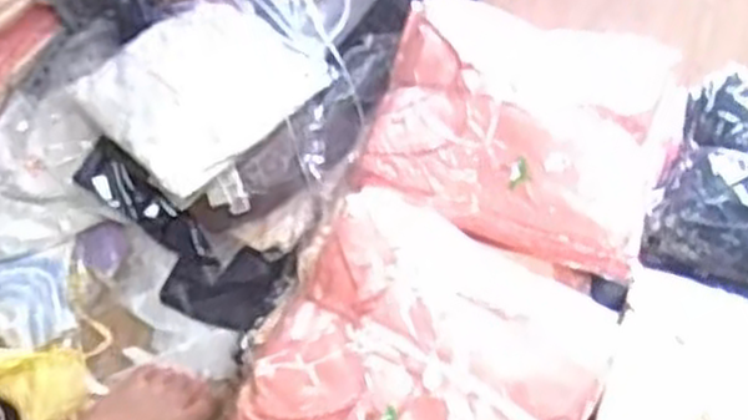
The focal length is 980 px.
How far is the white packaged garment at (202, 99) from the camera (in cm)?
120.3
